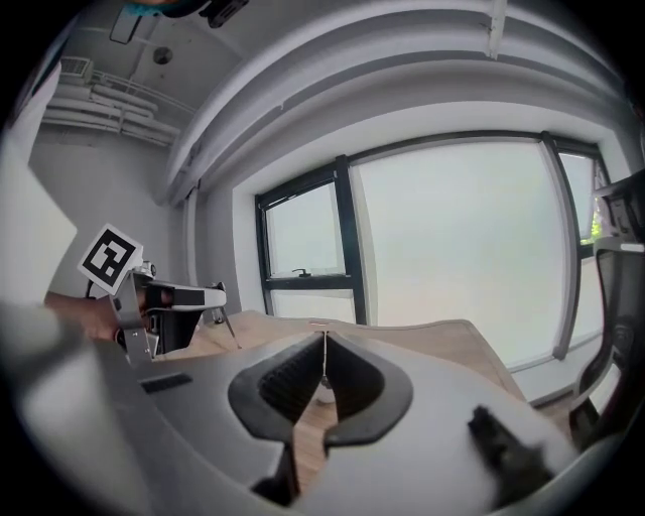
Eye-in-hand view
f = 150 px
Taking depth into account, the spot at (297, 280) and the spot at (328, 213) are 61 cm apart.
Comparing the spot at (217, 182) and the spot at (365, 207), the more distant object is the spot at (217, 182).
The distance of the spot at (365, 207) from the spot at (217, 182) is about 159 cm.
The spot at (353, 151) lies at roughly 96 cm from the camera.
